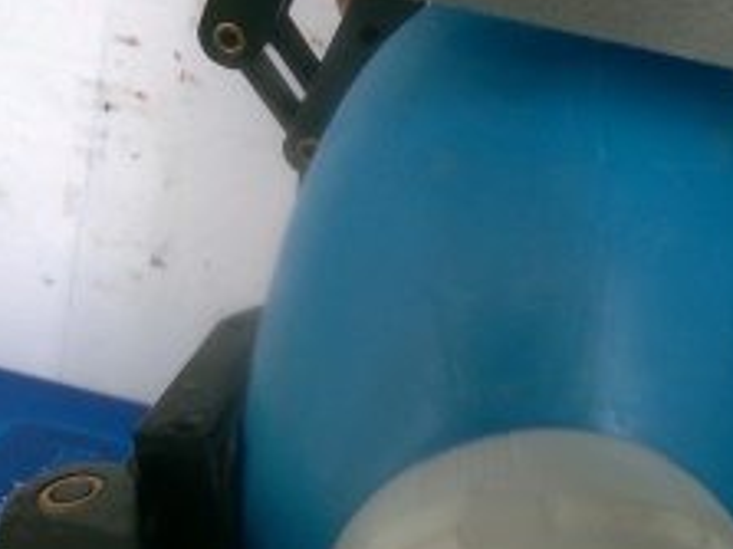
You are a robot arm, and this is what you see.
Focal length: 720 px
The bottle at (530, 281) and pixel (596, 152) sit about 15mm from each other.
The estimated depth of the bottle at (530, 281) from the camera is 67mm.
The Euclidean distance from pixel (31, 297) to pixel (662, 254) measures 368mm.
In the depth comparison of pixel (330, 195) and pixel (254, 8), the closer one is pixel (330, 195).
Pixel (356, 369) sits 71mm from the camera.
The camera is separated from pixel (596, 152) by 69mm.
